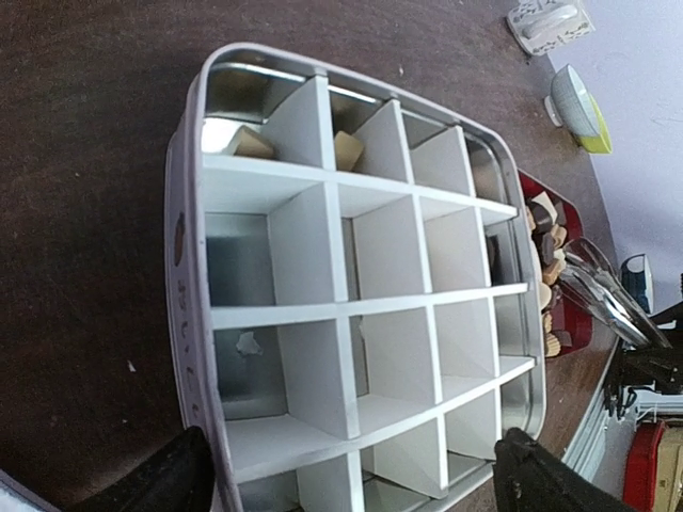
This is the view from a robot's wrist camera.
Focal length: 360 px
1. Depth reading at the red tray at <570, 319>?
A. 17.0 cm
B. 35.5 cm
B
2. Quick one: lateral offset from the jaws to the red tray at <570, 319>?
A. 24.8 cm to the right
B. 24.8 cm to the left
A
3. Relative to the hand, does the white fragment at <248, 347> fall on the left or right?
A. left
B. right
A
4. Would moving the gripper 4 cm in its pointing direction leave it still before the white fragment at <248, 347>?
A. Yes
B. No
A
